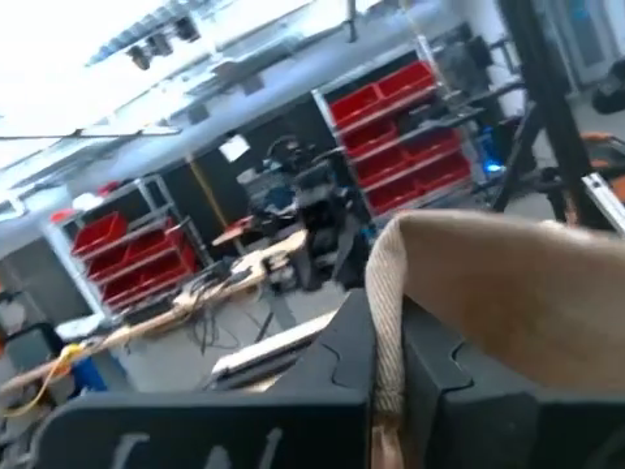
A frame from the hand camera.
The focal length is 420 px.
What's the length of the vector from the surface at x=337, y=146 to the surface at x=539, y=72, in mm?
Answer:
Approx. 4076 mm.
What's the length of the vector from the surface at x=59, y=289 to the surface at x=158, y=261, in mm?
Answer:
Approx. 976 mm.
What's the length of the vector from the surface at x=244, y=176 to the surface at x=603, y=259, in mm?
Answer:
Approx. 4567 mm.
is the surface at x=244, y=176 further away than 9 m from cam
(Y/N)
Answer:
N.
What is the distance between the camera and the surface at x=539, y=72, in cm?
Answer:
Approx. 58 cm.
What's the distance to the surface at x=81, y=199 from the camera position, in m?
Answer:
Approx. 4.54 m.
